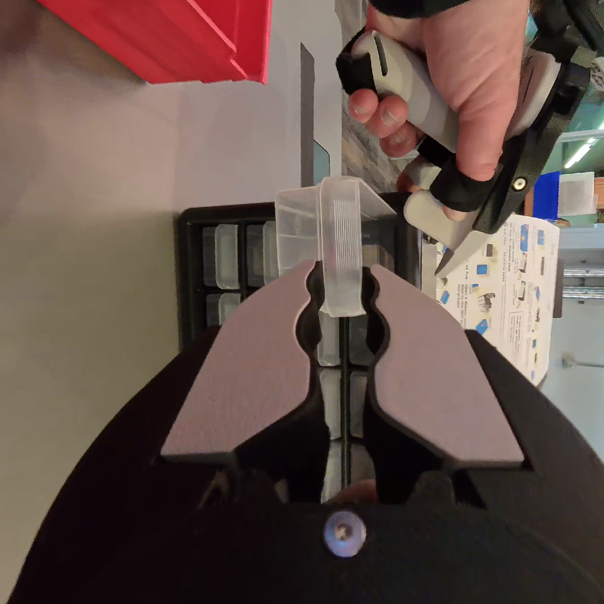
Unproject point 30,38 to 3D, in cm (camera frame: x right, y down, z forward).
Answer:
(-15.8, -15.7, 22.5)

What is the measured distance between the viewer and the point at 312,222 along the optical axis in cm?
13.6

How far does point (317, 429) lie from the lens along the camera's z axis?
77 millimetres

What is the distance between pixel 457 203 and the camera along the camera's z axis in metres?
0.20

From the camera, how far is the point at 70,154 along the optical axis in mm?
248

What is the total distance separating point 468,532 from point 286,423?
1.39 inches

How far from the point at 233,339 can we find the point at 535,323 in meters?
0.60

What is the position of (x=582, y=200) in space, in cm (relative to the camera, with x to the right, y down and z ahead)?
(120.0, -43.3, 133.5)

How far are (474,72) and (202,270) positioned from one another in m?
0.26

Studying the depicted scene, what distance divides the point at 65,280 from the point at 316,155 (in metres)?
0.45

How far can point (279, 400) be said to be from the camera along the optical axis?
75 millimetres

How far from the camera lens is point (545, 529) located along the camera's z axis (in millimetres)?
50

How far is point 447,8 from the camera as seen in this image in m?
0.14

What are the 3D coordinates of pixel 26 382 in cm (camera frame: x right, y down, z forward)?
(-16.3, 4.8, 23.3)

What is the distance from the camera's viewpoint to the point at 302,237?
0.463ft

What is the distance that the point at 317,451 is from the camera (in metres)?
0.08

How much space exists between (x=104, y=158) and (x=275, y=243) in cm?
13.4

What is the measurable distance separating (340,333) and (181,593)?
9.19 inches
